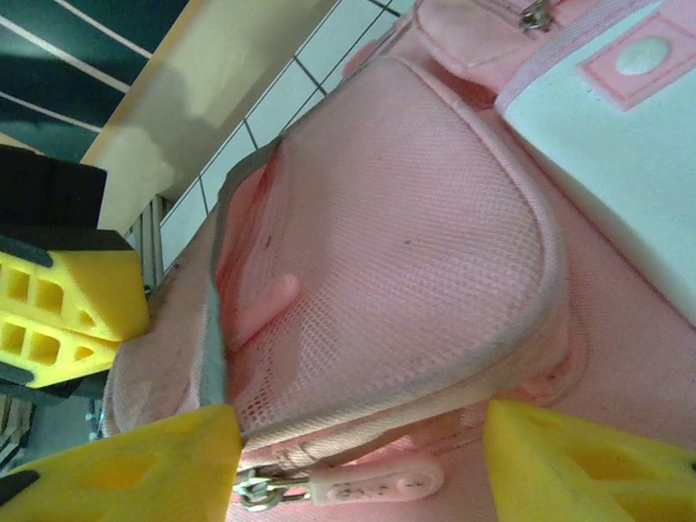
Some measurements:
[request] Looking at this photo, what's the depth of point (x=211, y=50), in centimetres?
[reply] 56.6 cm.
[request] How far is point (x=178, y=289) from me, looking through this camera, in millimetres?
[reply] 171 mm.
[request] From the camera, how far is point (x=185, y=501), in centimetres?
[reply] 6.8 cm.
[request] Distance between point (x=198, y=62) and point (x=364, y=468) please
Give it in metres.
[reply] 0.602 m.
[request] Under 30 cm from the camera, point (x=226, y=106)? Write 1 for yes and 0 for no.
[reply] 0
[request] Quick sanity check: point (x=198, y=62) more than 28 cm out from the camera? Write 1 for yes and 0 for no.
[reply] 1
